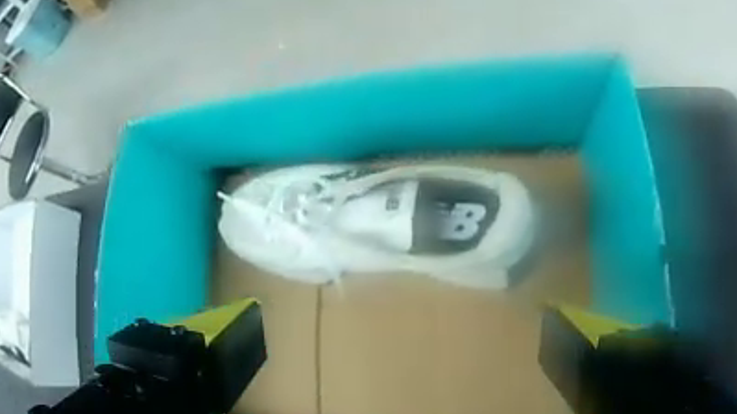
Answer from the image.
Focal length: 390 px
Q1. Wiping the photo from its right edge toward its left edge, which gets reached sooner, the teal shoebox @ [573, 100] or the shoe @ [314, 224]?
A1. the teal shoebox

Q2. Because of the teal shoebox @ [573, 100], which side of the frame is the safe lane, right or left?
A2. left

